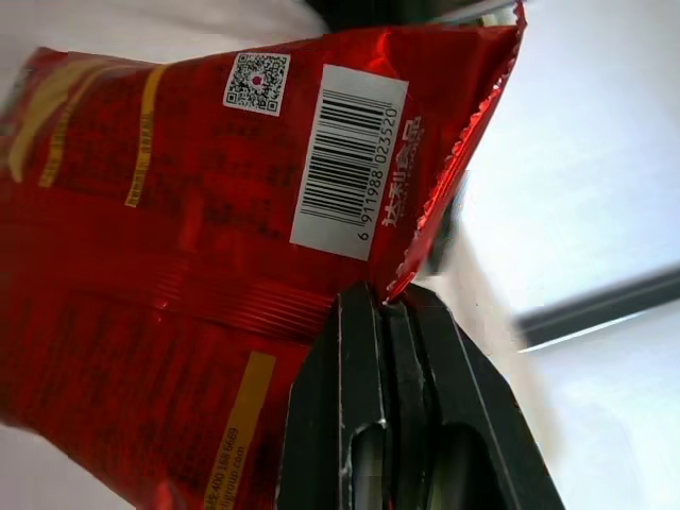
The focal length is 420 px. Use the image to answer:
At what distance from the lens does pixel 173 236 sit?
0.11 meters

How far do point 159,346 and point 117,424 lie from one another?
0.02 meters

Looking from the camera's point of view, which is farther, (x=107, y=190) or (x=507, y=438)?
(x=107, y=190)

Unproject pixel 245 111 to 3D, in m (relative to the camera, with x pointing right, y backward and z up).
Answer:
(-0.024, -0.114, 0.039)

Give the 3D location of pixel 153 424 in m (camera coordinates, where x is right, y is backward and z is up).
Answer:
(-0.044, -0.100, -0.041)

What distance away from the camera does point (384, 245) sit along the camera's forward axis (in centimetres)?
9.8

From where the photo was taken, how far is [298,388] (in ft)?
0.21

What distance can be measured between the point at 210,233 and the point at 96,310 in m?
0.04

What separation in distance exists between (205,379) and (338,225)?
49 mm

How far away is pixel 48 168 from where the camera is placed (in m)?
0.13

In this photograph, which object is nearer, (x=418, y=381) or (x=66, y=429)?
(x=418, y=381)

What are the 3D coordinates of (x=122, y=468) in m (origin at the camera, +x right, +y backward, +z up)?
(-0.051, -0.101, -0.052)

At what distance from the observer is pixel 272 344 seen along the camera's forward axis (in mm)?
102

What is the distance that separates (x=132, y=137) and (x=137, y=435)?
8.3cm

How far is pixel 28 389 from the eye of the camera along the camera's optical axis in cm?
11.1

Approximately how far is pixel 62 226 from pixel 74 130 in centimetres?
3.1

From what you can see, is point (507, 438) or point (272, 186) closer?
point (507, 438)

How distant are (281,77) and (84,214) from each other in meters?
0.07

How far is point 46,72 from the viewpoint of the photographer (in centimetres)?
14.5

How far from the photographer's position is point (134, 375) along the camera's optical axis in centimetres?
10.4

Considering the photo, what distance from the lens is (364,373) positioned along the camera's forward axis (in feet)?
0.21
